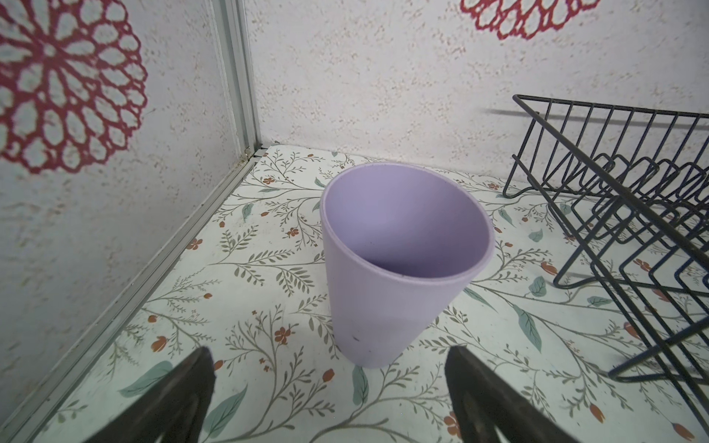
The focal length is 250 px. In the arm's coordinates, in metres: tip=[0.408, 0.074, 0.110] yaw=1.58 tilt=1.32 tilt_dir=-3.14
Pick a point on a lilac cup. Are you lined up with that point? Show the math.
Lilac cup: at (399, 260)
Going straight down, the gripper lands at: (327, 431)
Error right in the image ≈ 0.056 m
Error up in the image ≈ 0.089 m
Image right, in the arm's axes = (cos(yaw), sin(yaw)) = (cos(1.58), sin(1.58)) = (-0.009, 1.000)
Image up, in the arm's axes = (-sin(yaw), cos(yaw)) = (-1.000, -0.009)
Move = error right × image right + error up × image up = 0.056 × (-0.009, 1.000) + 0.089 × (-1.000, -0.009) = (-0.090, 0.055) m
Goal = tip + move = (0.408, 0.074) + (-0.090, 0.055) = (0.318, 0.129) m
Distance to move = √((-0.090)² + 0.055²) = 0.105 m
Lined up (within 0.02 m)? 0.105 ≥ 0.02, so no
